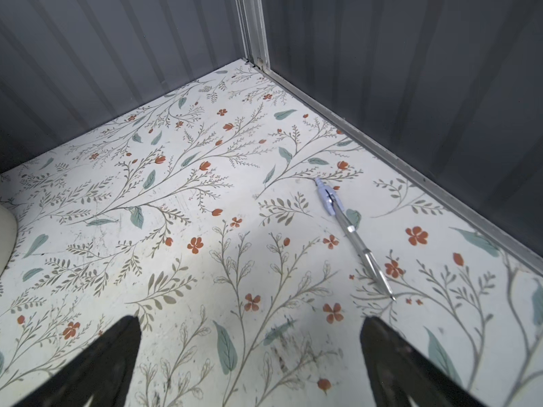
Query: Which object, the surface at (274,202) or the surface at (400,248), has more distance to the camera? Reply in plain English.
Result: My answer is the surface at (274,202).
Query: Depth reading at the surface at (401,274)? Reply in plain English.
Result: Maybe 18.5 cm.
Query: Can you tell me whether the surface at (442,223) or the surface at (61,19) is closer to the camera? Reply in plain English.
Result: The surface at (442,223), I think.
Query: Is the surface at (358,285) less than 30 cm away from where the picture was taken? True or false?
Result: true
